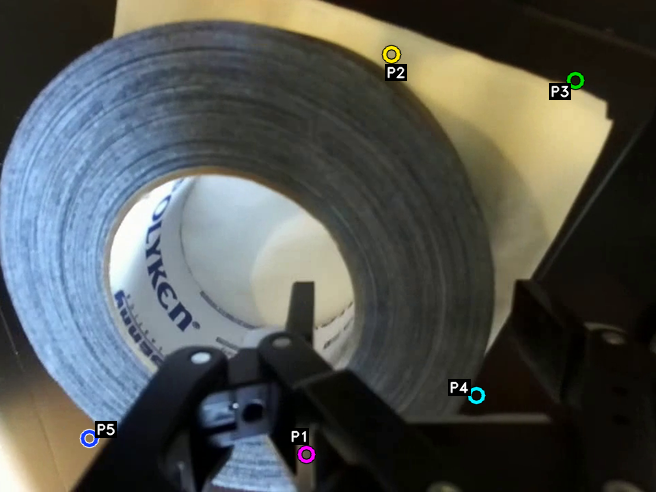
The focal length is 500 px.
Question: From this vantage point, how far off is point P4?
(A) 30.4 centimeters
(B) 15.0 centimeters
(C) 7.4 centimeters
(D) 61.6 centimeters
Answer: A

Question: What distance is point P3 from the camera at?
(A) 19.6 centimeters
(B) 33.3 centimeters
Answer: A

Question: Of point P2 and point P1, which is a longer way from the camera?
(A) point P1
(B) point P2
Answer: B

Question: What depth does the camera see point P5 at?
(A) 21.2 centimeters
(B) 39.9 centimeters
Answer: B

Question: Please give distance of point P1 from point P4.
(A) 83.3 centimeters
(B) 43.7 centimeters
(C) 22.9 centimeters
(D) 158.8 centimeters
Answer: C

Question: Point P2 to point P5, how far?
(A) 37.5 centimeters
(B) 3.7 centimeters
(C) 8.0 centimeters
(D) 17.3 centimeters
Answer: A

